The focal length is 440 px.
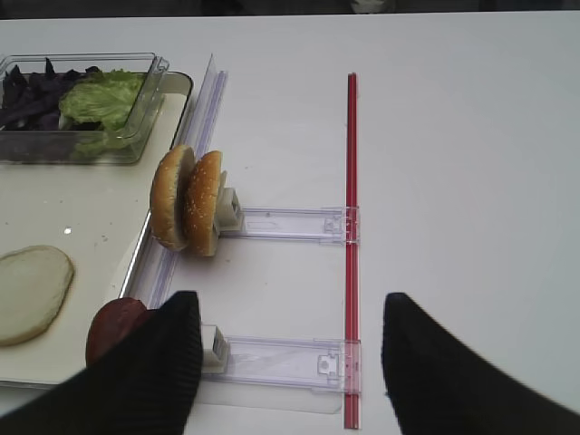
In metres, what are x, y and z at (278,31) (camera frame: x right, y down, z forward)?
(-0.019, -0.239, 0.615)

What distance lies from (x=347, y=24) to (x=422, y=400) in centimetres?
61.3

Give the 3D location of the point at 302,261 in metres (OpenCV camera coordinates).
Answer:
(0.009, 0.051, 0.392)

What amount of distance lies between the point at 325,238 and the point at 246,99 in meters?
0.220

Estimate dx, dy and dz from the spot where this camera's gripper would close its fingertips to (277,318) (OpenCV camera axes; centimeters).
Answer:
(-1.2, 6.8, 23.9)

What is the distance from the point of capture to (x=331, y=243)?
1.316ft

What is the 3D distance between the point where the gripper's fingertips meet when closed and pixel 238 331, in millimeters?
239

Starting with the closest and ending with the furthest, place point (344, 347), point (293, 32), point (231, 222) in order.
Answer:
1. point (344, 347)
2. point (231, 222)
3. point (293, 32)

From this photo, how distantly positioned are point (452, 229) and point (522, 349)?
0.112 meters

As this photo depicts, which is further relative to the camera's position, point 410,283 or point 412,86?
point 412,86

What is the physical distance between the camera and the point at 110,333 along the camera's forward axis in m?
0.295

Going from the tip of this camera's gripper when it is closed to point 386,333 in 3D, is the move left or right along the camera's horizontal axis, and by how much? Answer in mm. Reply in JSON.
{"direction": "right", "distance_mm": 20}

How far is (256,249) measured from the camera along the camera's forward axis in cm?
40.1

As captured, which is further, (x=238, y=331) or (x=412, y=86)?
(x=412, y=86)

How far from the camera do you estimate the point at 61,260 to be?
392 mm

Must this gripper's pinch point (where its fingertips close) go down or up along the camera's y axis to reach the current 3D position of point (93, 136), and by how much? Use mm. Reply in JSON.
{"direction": "up", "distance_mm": 92}

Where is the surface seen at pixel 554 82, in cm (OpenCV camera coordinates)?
(30.4, -14.0, 51.8)

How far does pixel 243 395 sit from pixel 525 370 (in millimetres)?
207

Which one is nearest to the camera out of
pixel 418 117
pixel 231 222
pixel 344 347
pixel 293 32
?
pixel 344 347

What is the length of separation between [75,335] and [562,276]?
401mm

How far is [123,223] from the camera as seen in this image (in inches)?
16.73

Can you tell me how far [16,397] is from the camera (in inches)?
13.13

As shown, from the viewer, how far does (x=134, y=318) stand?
30.2 centimetres

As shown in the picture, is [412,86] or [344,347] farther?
[412,86]

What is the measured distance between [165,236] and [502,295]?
275 mm

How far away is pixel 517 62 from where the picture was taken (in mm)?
544

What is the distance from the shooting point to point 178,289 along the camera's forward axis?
0.380 m
